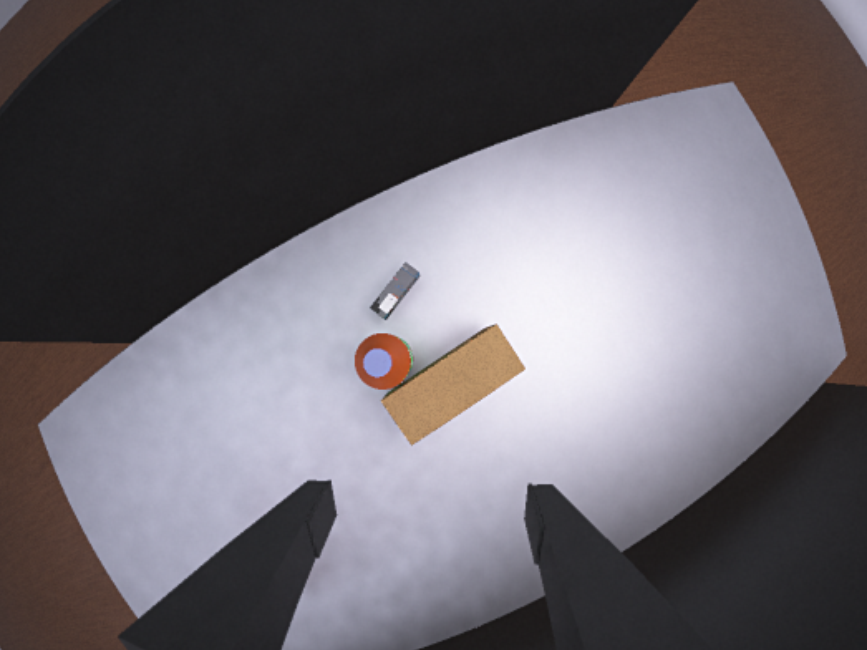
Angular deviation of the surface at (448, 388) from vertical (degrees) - 90 deg
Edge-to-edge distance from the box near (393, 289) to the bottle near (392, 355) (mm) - 22 mm
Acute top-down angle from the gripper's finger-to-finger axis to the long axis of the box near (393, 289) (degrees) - 53 deg
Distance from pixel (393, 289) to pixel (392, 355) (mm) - 132 mm
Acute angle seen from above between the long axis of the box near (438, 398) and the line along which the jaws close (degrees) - 34 deg
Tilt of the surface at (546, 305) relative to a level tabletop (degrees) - 0 deg
